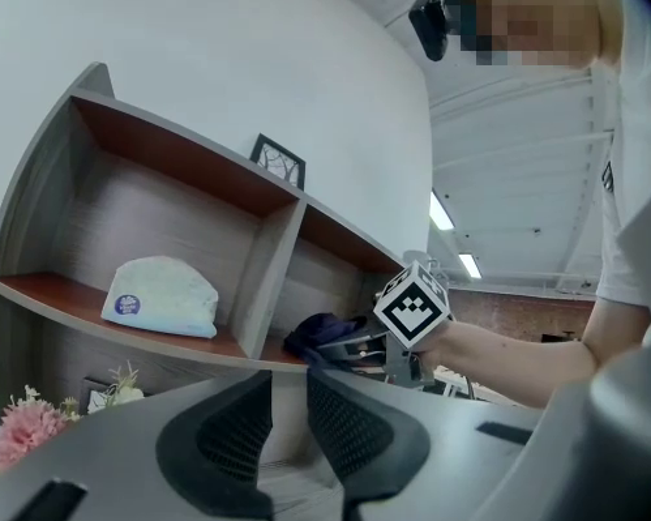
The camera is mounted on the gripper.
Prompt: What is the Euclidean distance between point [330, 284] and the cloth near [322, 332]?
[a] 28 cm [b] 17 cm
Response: b

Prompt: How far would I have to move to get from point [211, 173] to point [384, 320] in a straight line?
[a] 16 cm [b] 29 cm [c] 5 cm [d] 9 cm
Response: b

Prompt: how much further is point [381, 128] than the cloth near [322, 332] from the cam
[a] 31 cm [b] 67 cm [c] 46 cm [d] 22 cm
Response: a

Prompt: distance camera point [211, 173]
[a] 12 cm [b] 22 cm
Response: b

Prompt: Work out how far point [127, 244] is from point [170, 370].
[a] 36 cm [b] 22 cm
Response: b

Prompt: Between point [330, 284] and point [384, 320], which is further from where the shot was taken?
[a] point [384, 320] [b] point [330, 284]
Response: b

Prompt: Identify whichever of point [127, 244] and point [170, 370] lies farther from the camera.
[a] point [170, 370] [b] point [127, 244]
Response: a

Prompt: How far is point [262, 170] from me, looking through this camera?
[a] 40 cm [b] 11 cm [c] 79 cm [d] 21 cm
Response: d

